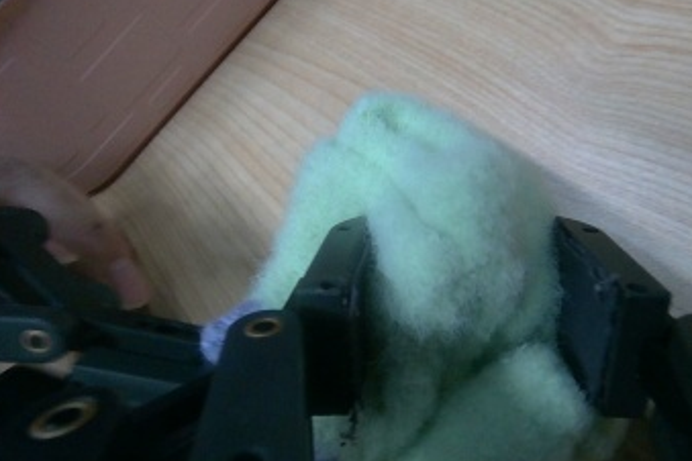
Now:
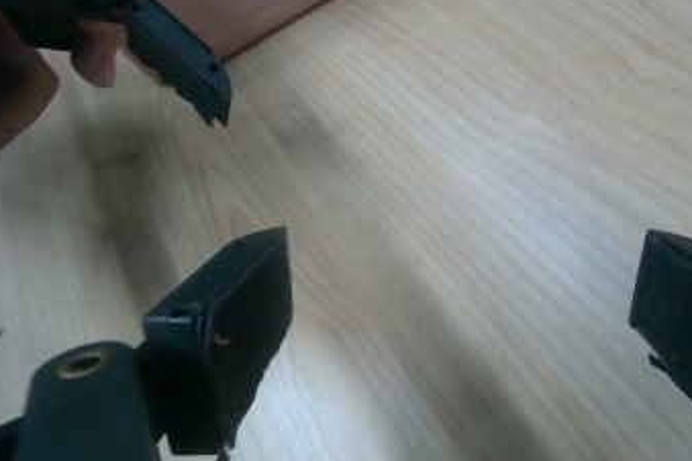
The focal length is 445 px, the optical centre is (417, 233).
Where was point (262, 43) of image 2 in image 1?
[173, 121]
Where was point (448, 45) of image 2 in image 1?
[363, 67]
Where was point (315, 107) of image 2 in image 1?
[224, 190]
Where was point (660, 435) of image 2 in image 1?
out of view
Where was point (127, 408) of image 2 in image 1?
on the gripper
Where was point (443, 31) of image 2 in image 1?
[357, 49]
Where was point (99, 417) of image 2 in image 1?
on the gripper
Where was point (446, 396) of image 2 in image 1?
out of view
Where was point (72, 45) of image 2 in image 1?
moved
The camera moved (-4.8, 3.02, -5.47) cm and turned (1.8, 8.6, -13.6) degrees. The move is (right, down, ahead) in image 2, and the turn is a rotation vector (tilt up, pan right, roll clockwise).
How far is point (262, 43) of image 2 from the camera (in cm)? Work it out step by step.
Same point in image 1: (173, 121)
Lens distortion: small
Without the rotation = (173, 121) rotated by (-1.8, -8.6, 13.6) degrees = (117, 59)
Shift in x = 117 - 262 = -145 px
Pixels from centre = 117 - 417 = -300 px
Depth = (focal length · move right - pixels from centre · move ahead) / shift = (445 · (-4.8) - (-300) · (-5.47)) / (-145) = (-2136 - 1641) / (-145) = -3777 / (-145) = 26.0 cm
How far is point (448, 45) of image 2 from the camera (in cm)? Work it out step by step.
Same point in image 1: (363, 67)
Lens distortion: small
Without the rotation = (363, 67) rotated by (-1.8, -8.6, 13.6) degrees = (335, 63)
Shift in x = 335 - 448 = -113 px
Pixels from centre = 335 - 417 = -82 px
Depth = (focal length · move right - pixels from centre · move ahead) / shift = (445 · (-4.8) - (-82) · (-5.47)) / (-113) = (-2136 - 448.54) / (-113) = -2584.54 / (-113) = 22.9 cm
